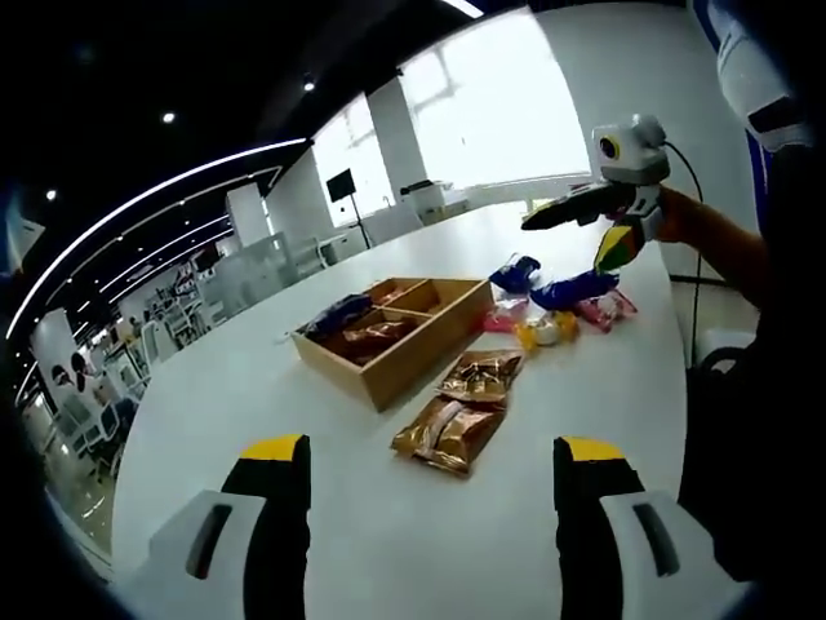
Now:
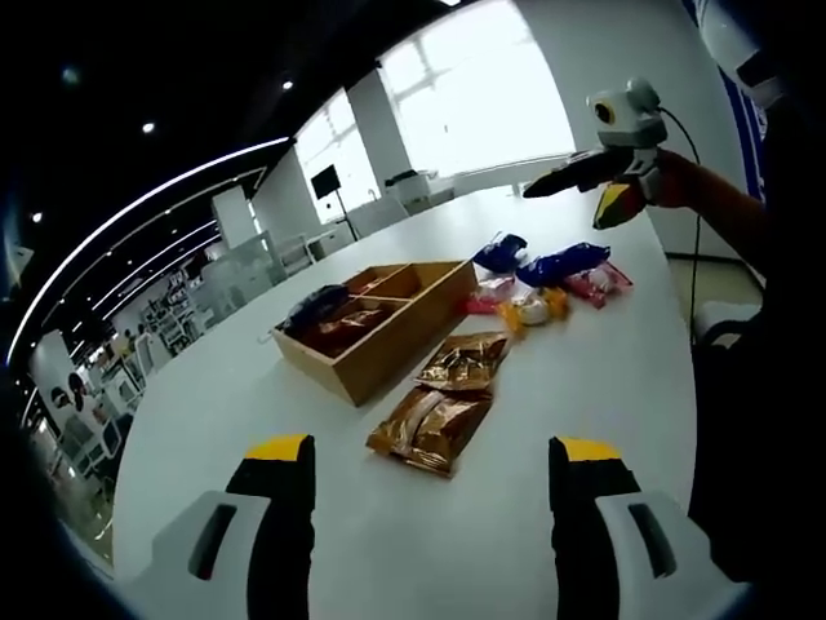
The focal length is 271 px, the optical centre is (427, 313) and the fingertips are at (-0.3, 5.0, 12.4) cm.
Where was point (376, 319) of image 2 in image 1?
[398, 331]
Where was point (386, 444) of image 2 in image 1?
[409, 447]
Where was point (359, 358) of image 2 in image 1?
[383, 367]
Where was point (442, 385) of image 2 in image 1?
[461, 396]
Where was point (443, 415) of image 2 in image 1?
[463, 422]
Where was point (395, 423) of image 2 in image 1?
[418, 428]
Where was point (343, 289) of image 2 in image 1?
[367, 300]
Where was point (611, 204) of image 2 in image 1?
[611, 248]
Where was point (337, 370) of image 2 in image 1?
[364, 377]
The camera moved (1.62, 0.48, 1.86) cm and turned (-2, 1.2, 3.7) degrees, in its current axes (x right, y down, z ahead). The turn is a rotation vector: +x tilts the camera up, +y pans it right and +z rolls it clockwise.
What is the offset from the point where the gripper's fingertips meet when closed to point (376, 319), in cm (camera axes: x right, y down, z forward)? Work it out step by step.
In image 1: (398, 331)
Lens distortion: too large to triangulate
Depth ≈ 27.1 cm
Right of the camera = (x − centre x) × depth ÷ focal length = (376 − 427) × 27.1 ÷ 271 = -5.1 cm
Down from the camera = (y − centre y) × depth ÷ focal length = (319 − 313) × 27.1 ÷ 271 = 0.6 cm
Offset = (right, down, depth) − fingertips = (-5.1, 0.6, 27.1) − (-0.3, 5.0, 12.4) = (-4.8, -4.4, 14.7) cm
Is that point where the fingertips would close? no
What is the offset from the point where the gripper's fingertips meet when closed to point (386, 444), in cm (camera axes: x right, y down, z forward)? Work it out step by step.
In image 1: (409, 447)
Lens distortion: too large to triangulate
Depth ≈ 15.7 cm
Right of the camera ≈ -2.6 cm
Down from the camera ≈ 8.3 cm
Offset = (right, down, depth) − fingertips = (-2.6, 8.3, 15.7) − (-0.3, 5.0, 12.4) = (-2.3, 3.3, 3.3) cm
Is that point where the fingertips would close? no
